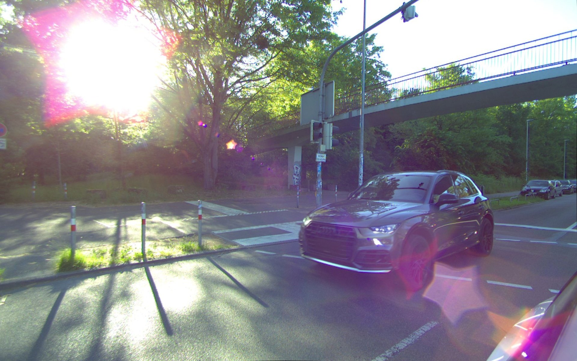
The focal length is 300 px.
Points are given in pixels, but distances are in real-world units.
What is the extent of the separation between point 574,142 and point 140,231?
77353 millimetres

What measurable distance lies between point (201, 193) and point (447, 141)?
17508mm

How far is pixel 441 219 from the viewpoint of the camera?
4404 mm

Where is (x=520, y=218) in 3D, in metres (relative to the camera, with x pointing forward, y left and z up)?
(11.20, -8.84, -1.51)

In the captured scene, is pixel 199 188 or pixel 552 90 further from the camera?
pixel 199 188

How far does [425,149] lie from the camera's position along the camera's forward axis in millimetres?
21845

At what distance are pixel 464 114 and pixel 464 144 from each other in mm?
3139

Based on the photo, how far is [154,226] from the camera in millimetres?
8334

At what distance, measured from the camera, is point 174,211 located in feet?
35.8

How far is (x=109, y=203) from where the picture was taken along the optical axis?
13002mm

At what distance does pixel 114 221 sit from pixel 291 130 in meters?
17.2

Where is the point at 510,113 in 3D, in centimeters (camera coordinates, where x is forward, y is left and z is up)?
(4426, -3355, 901)

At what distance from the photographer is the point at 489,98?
14943 millimetres

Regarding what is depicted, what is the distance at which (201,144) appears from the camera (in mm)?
18217

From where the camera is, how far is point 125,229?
7.89m

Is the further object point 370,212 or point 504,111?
point 504,111

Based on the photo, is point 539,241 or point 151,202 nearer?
point 539,241

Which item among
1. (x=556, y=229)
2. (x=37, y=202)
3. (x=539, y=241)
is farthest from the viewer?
(x=37, y=202)

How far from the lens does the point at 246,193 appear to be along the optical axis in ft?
60.1

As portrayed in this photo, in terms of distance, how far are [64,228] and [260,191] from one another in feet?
41.3

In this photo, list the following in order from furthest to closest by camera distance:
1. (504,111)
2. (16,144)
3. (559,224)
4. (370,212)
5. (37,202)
1. (504,111)
2. (16,144)
3. (37,202)
4. (559,224)
5. (370,212)

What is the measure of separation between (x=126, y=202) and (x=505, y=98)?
18837mm

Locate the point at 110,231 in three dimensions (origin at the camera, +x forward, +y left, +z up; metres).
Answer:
(7.60, 4.43, -1.34)
